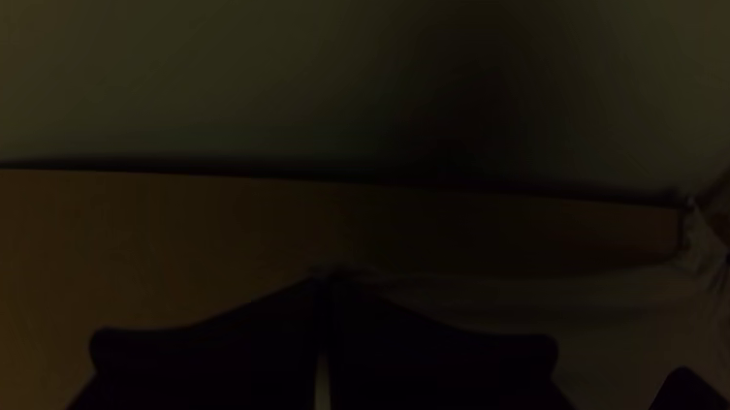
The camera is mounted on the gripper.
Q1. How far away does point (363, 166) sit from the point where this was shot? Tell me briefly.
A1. About 229 mm from the camera.

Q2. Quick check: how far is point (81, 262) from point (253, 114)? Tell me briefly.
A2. Just about 144 mm.

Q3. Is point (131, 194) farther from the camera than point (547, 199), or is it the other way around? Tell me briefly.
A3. I'd go with point (547, 199).

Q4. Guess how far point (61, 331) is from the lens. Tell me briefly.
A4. The camera is 124 mm from point (61, 331).

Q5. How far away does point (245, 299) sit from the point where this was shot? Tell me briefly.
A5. It's roughly 166 mm from the lens.

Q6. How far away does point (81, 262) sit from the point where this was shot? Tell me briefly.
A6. Close to 149 mm.

